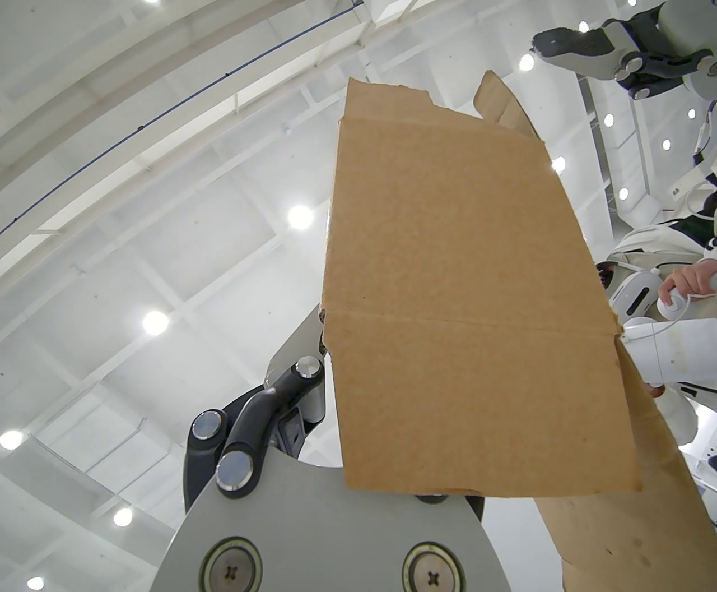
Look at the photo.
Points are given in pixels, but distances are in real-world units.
> For the log: distance between point (197, 263) and point (225, 376)?
1.71m
> What's the camera depth reading for point (167, 214)?
3.36m
> Point (197, 263) — depth?
3.56m
